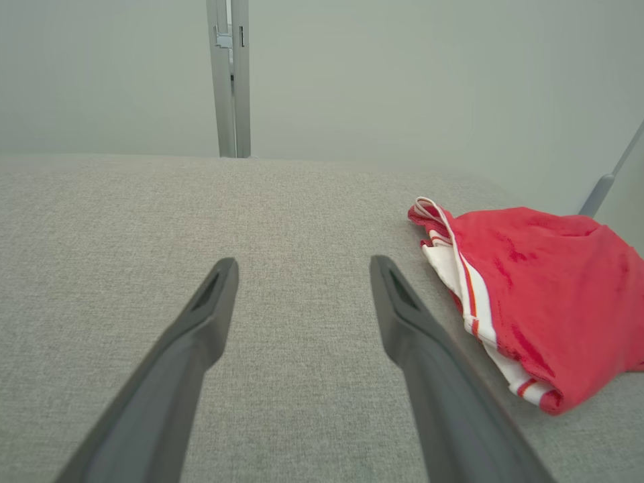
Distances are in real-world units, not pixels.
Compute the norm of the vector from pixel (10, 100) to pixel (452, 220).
~866 millimeters.

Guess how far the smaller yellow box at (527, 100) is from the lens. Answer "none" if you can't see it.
none

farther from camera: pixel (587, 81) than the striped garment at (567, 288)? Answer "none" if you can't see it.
Yes.

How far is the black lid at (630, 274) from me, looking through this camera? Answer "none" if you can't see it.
none

